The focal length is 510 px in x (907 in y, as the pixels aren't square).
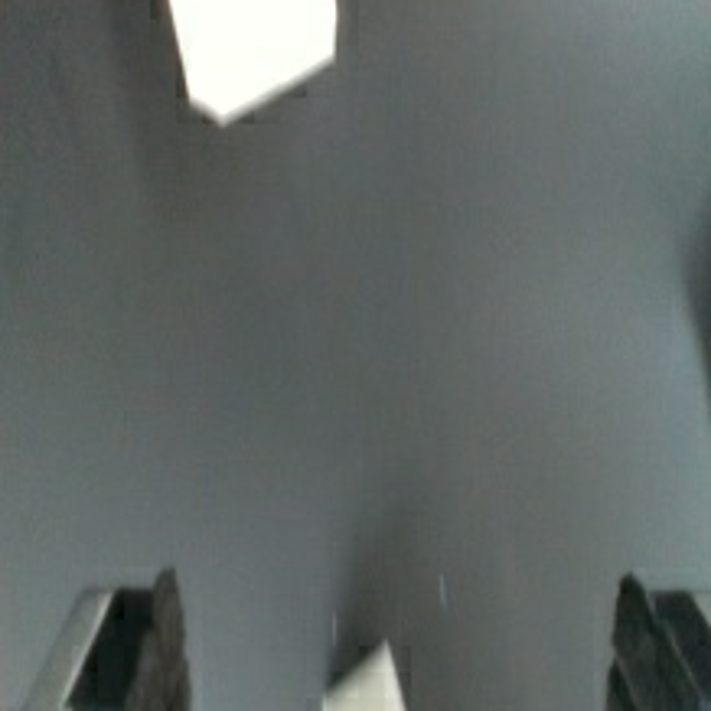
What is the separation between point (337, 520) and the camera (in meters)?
0.146

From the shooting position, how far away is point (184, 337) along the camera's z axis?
13.9 centimetres

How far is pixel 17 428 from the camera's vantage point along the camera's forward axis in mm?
139

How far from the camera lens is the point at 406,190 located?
139mm

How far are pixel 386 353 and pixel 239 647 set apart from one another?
63mm

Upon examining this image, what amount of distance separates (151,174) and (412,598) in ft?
0.318

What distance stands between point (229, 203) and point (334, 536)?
0.059m

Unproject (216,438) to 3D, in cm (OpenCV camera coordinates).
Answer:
(-3.8, 1.3, 14.2)

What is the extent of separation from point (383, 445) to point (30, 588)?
99 millimetres

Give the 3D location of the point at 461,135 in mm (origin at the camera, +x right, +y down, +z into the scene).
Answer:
(29, -33, 138)

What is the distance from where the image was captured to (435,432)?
0.145m

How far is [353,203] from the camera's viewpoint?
138 millimetres

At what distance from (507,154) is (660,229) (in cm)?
4.5

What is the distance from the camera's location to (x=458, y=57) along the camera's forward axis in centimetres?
13.6

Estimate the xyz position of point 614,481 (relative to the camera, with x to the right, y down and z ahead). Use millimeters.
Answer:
(75, 21, 149)

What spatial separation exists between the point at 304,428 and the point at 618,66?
102mm

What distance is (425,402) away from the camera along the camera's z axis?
144 millimetres

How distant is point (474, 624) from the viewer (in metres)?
0.151
